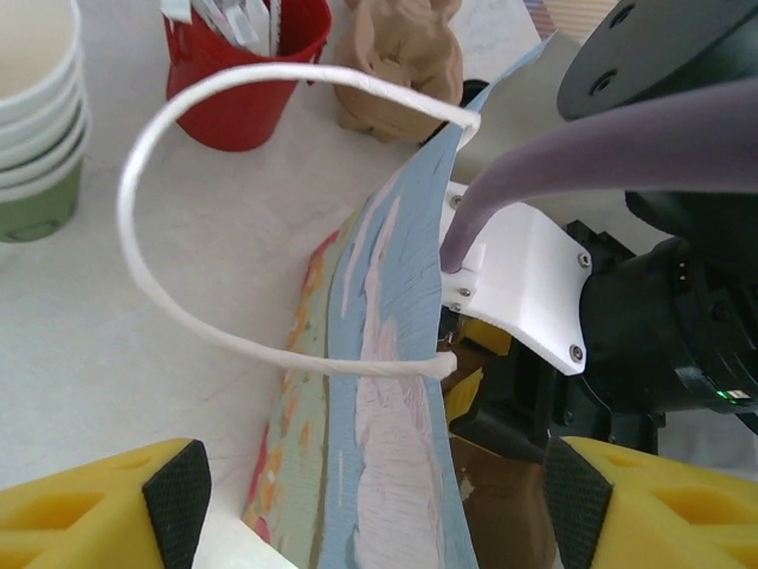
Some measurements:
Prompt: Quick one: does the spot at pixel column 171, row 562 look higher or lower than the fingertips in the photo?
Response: lower

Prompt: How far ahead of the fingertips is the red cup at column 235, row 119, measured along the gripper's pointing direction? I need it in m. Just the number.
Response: 0.295

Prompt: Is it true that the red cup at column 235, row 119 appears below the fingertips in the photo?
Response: no

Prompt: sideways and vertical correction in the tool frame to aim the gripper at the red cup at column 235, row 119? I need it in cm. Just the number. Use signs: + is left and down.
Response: [10.2, -3.3]

